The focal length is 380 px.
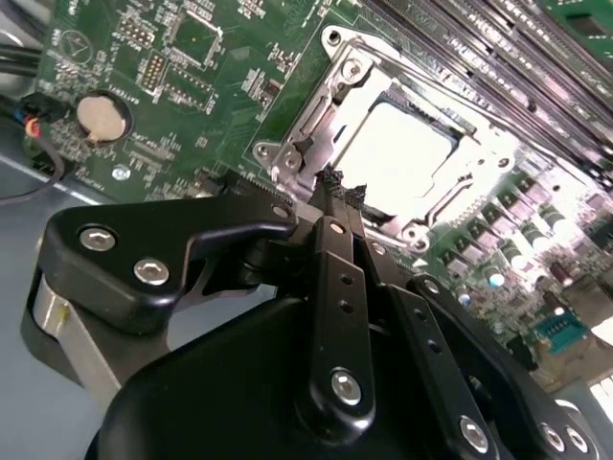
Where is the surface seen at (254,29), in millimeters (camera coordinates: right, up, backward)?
(-19, 76, -145)

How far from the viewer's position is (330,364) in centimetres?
6.5

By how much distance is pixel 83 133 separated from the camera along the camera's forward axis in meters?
0.169

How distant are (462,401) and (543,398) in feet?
0.101

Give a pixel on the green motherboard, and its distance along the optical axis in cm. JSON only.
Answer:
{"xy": [206, 80], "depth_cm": 15.6}

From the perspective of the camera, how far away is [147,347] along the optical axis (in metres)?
0.070

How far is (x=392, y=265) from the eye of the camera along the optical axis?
120 millimetres

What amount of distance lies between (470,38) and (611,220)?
4.78 inches

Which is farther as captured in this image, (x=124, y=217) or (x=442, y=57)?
(x=442, y=57)

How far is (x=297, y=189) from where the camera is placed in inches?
7.05

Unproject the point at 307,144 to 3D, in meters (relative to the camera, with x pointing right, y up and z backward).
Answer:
(0.001, 0.036, -0.163)

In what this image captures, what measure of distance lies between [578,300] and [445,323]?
0.491 feet

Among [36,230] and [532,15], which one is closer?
[532,15]

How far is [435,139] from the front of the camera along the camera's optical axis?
15.9 cm

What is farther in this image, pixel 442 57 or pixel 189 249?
pixel 442 57

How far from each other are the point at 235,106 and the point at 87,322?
11.6 centimetres

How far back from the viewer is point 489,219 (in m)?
0.186

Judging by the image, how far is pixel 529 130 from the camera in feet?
0.533
